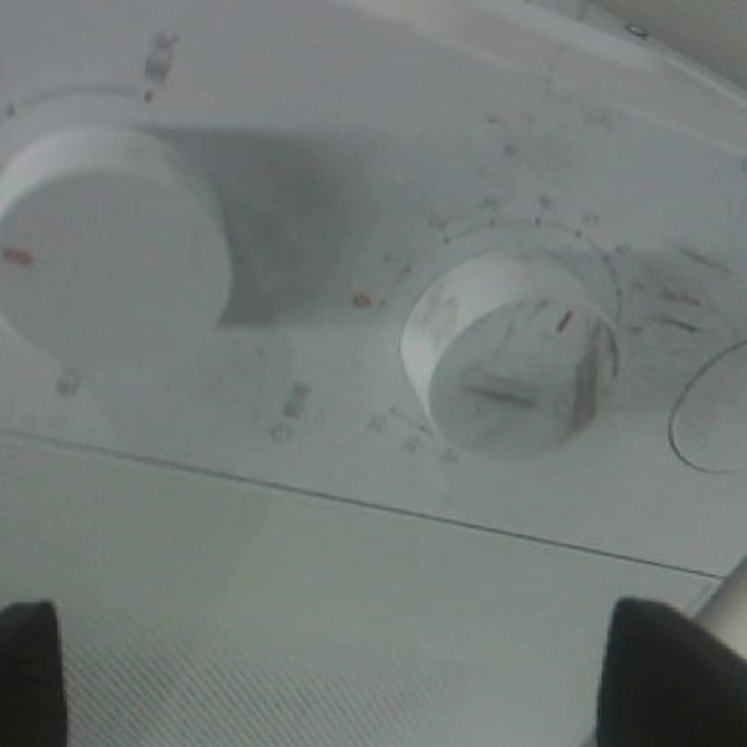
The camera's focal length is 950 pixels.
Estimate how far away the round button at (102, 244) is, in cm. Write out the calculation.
Real size ~ 3.5 cm
Edges: (70, 131), (134, 356)
Size in pixels = sqrt((134 - 70)**2 + (356 - 131)**2) = 234 px
Depth = focal length * real size / size in pixels = 950 * 3.5 / 234 = 14.2 cm
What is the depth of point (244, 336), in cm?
17.4
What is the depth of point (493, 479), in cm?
20.7
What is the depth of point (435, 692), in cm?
25.1
